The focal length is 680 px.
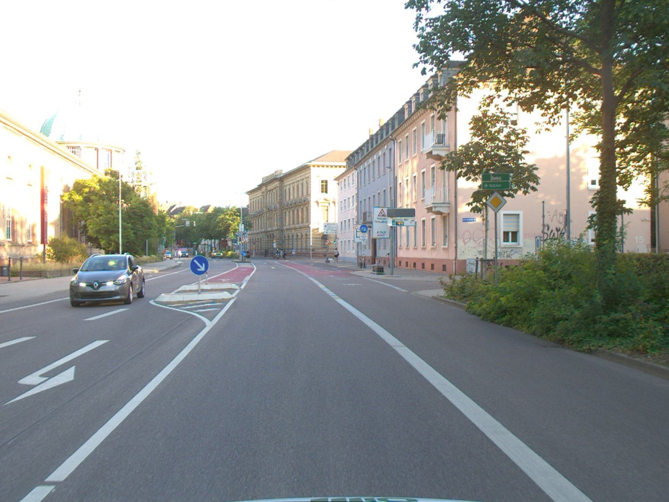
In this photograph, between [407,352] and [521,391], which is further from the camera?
[407,352]

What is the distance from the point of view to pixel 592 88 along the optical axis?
1529 cm

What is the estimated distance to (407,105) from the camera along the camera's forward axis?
5750 cm

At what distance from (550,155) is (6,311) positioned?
32768mm

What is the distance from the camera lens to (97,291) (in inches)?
781

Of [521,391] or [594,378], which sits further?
[594,378]

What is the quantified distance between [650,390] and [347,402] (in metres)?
3.68

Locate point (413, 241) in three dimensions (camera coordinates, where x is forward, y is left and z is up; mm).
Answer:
(53526, -6229, 758)

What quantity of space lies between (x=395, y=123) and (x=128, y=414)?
191 feet

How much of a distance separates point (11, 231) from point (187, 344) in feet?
139

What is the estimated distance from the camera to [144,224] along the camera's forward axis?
62.6 metres

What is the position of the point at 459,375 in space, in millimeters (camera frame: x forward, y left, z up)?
(8522, -1574, -1494)

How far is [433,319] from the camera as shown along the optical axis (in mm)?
15667

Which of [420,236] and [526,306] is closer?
[526,306]

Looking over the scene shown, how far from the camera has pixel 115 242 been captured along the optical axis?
61.7 meters

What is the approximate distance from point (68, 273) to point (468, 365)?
112 feet

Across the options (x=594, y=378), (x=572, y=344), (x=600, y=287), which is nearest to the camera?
(x=594, y=378)

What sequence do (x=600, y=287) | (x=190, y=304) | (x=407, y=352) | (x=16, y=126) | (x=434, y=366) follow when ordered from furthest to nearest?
(x=16, y=126) > (x=190, y=304) > (x=600, y=287) > (x=407, y=352) > (x=434, y=366)

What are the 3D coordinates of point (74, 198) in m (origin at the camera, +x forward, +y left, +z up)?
(61.29, 23.68, 4.52)

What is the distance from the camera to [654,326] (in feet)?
33.3

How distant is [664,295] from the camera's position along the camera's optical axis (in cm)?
1187

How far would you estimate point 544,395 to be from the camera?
7.44m

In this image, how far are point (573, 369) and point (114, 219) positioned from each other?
5558 cm
